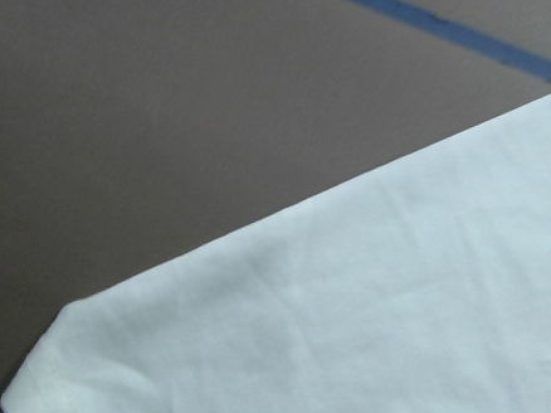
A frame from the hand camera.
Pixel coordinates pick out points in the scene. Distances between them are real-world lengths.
- Euclidean distance pixel <269, 335> to pixel <472, 173>: 4.2 inches.
- pixel <469, 44> z distance from camera: 10.3 inches.
- estimated depth of pixel <269, 335>: 8.3 inches.
